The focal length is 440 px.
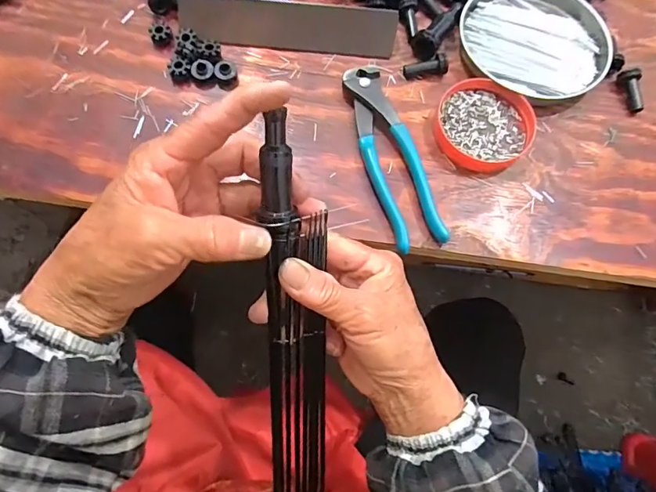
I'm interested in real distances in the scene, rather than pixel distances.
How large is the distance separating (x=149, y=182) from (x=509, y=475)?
0.251 metres

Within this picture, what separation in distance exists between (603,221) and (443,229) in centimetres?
13.6

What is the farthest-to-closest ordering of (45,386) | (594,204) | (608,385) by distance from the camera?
(608,385), (594,204), (45,386)

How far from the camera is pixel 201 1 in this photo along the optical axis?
38.2 cm

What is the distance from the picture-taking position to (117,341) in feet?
0.838

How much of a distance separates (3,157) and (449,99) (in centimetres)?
36.6

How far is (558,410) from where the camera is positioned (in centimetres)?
103.4

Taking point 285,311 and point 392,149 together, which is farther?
point 392,149

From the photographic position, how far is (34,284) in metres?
0.232

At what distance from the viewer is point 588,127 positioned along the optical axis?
1.249ft

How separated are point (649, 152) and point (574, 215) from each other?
99 millimetres

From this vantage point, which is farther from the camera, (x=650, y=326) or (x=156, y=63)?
(x=650, y=326)

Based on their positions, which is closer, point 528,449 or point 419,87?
point 528,449

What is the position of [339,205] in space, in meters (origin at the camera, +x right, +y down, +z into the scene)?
(0.009, -0.032, 0.343)

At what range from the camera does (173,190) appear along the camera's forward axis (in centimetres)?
23.5

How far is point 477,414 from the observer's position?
0.279 m

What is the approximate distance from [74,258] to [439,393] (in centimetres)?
21.8

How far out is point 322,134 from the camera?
0.368m

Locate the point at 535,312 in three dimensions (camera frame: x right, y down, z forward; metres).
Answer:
(0.521, 0.168, 1.101)

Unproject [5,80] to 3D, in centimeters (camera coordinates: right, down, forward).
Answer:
(-27.4, -14.1, 37.2)

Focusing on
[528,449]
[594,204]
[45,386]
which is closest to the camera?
[45,386]

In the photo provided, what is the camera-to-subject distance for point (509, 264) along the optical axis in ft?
1.120

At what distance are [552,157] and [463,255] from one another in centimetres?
12.2
